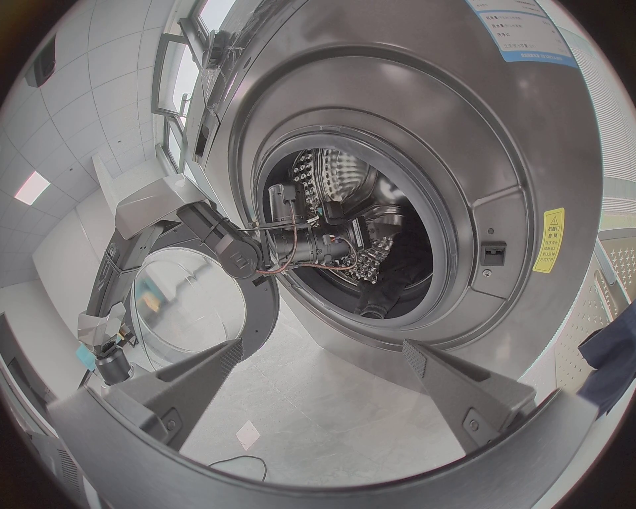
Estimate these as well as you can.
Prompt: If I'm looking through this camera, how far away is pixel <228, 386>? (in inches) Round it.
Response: 24 inches.

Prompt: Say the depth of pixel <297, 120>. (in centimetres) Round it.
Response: 15 centimetres.

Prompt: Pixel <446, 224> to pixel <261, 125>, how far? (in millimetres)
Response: 232 millimetres.

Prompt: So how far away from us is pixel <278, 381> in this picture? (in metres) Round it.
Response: 0.57 metres.

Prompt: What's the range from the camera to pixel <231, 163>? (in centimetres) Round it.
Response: 26 centimetres.

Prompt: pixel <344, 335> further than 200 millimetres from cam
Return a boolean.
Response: True

